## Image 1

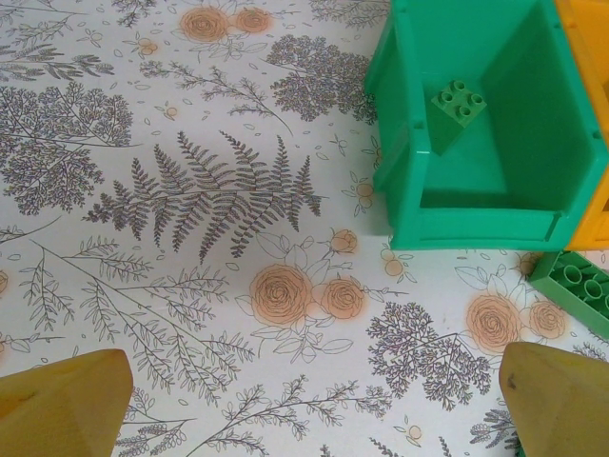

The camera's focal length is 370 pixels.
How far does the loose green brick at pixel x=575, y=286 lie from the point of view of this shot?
around 253 millimetres
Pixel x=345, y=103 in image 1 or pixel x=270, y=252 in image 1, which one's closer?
pixel x=270, y=252 in image 1
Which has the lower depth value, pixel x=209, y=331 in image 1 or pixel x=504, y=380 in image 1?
pixel x=504, y=380 in image 1
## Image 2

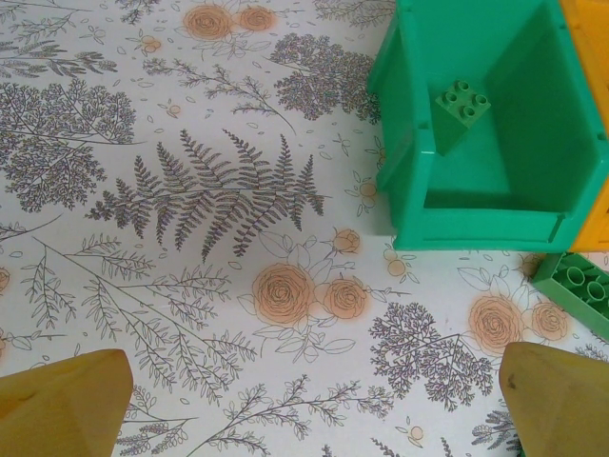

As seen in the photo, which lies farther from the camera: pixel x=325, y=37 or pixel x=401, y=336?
pixel x=325, y=37
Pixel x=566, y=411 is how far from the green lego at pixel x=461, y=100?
around 239 millimetres
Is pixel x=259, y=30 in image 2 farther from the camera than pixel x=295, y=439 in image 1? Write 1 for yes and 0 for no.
1
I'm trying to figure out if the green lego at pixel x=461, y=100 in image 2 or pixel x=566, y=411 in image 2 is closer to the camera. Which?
pixel x=566, y=411 in image 2
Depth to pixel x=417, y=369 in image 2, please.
around 235 millimetres
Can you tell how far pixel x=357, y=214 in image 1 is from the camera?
around 269 millimetres
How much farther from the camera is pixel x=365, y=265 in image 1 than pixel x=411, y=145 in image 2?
46 millimetres
